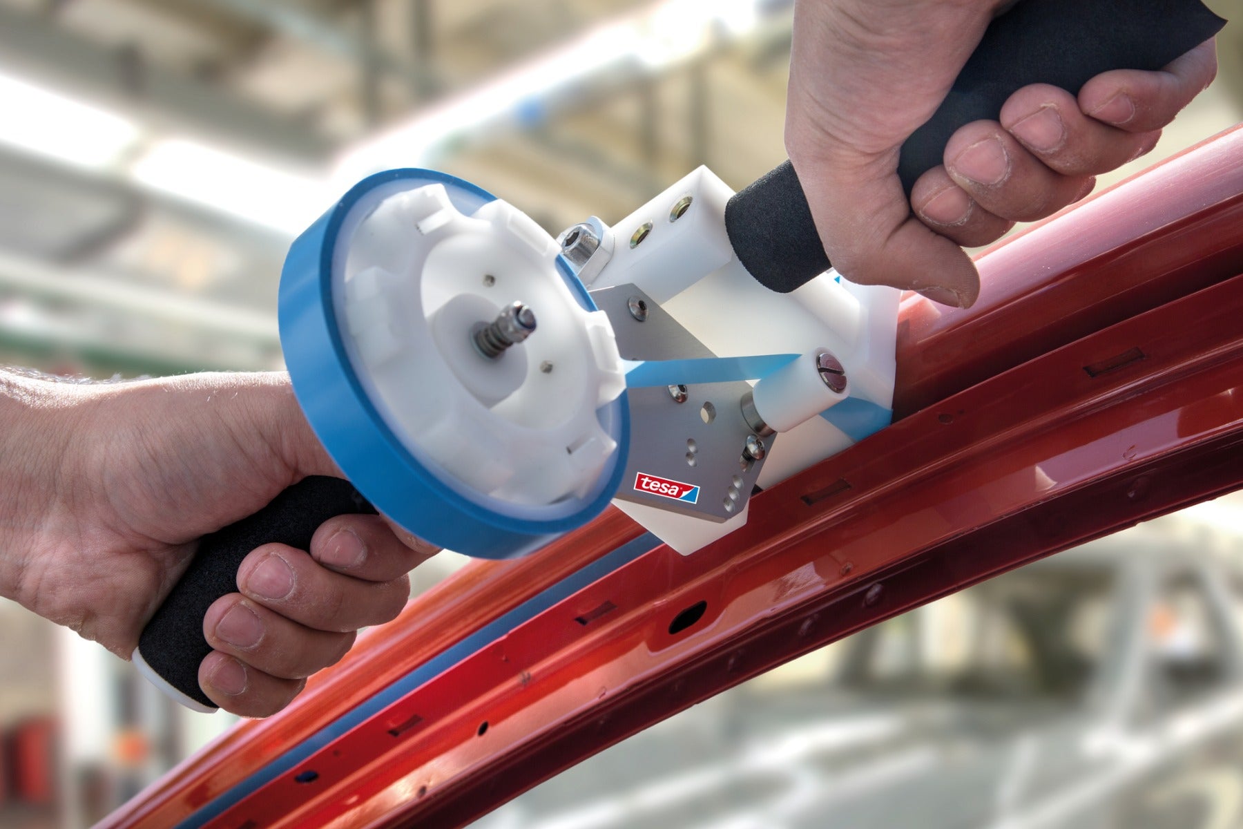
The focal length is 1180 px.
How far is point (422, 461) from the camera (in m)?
0.309
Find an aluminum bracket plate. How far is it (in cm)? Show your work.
Pixel: (680, 419)
Edges: (628, 284), (720, 521)
Span in the image = √((720 − 628)² + (521 − 284)²) = 254 px
True span ≈ 8.5 cm
Depth = focal length × true span ÷ span in the image = 1180 × 8.5 ÷ 254 = 39.5 cm
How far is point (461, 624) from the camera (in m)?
0.539
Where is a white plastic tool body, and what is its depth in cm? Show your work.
Pixel: (751, 327)
Edges: (661, 193), (833, 454)
Span in the image = √((833 − 661)² + (454 − 193)²) = 313 px
True span ≈ 10.9 cm
Depth = focal length × true span ÷ span in the image = 1180 × 10.9 ÷ 313 = 41.1 cm
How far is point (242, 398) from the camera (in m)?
0.491
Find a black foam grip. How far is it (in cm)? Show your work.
Pixel: (220, 573)
Edges: (148, 662), (329, 479)
Span in the image = √((329 − 148)² + (662 − 479)²) = 257 px
True span ≈ 10.4 cm
Depth = focal length × true span ÷ span in the image = 1180 × 10.4 ÷ 257 = 47.8 cm
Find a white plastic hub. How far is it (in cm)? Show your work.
Pixel: (440, 368)
Edges: (378, 194), (579, 507)
Span in the image = √((579 − 378)² + (507 − 194)²) = 372 px
True span ≈ 10.3 cm
Depth = focal length × true span ÷ span in the image = 1180 × 10.3 ÷ 372 = 32.7 cm
